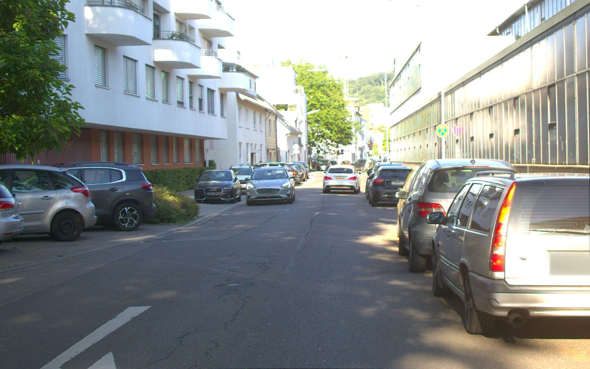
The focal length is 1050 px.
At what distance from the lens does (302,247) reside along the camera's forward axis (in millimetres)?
18408

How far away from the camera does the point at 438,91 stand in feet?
203

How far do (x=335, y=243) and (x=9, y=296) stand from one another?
817cm

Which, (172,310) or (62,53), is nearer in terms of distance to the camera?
(172,310)

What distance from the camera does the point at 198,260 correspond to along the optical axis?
16.4 meters

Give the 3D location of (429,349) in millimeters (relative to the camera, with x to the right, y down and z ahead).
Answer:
(1125, 1375, 8661)

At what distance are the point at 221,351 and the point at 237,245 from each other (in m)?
11.3

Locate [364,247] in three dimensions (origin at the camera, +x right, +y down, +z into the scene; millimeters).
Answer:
(1271, 1185, 18674)

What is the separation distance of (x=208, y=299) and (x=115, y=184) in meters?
14.6

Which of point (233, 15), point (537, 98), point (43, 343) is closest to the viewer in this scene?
point (43, 343)

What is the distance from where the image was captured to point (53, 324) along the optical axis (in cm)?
1007

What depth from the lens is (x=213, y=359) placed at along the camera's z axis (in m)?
7.98

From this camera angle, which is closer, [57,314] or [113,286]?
[57,314]

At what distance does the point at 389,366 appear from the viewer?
7767mm

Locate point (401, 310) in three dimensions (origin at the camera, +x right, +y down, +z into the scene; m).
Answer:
(1.11, 1.32, 10.77)

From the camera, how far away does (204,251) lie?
18404 mm

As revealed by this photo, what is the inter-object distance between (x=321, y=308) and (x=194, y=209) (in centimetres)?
2008

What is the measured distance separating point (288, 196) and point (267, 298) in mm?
28861

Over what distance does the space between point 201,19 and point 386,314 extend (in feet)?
162

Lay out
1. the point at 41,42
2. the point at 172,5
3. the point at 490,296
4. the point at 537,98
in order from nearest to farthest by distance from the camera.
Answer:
1. the point at 490,296
2. the point at 537,98
3. the point at 41,42
4. the point at 172,5

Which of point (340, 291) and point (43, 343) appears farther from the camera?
point (340, 291)

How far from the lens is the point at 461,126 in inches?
1862

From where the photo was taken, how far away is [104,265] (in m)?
16.4
